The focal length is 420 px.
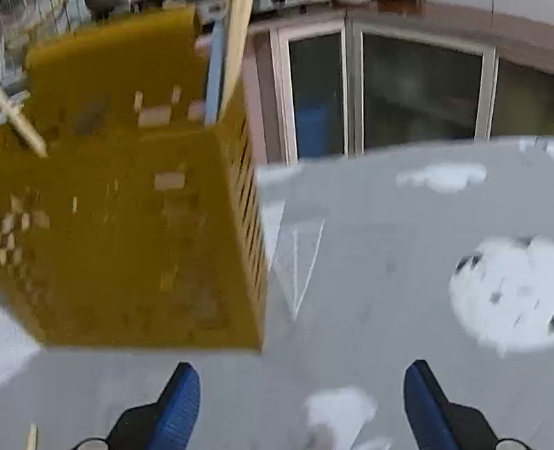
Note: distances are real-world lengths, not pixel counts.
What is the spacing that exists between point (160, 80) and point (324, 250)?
149mm

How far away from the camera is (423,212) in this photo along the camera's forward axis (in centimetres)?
30.2

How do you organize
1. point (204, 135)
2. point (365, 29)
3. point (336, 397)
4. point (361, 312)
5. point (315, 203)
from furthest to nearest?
point (365, 29), point (315, 203), point (361, 312), point (336, 397), point (204, 135)

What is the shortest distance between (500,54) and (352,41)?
548 mm

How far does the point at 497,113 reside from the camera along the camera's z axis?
1.092m

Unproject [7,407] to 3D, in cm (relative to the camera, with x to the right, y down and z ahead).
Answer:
(-16.0, 10.3, 19.6)

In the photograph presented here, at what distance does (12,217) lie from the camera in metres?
0.176

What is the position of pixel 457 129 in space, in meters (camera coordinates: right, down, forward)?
(0.565, -0.309, 1.233)

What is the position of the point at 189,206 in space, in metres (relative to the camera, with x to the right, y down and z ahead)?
(-0.036, -0.008, 0.172)

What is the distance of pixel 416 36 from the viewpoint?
116.1 centimetres

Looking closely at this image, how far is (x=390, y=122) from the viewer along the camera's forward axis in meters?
1.464

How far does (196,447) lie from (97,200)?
12.1 cm

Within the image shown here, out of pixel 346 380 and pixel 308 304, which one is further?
pixel 308 304

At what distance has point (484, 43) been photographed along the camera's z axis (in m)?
0.994

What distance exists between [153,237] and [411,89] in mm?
1322

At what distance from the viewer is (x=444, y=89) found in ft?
3.948

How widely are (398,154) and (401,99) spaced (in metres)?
1.111

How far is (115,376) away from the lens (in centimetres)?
21.4

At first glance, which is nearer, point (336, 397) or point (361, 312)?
point (336, 397)

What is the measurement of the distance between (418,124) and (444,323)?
127.1cm

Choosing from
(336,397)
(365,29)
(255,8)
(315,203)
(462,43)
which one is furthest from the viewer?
(365,29)

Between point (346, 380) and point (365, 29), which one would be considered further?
point (365, 29)

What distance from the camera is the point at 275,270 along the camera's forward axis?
0.270 metres
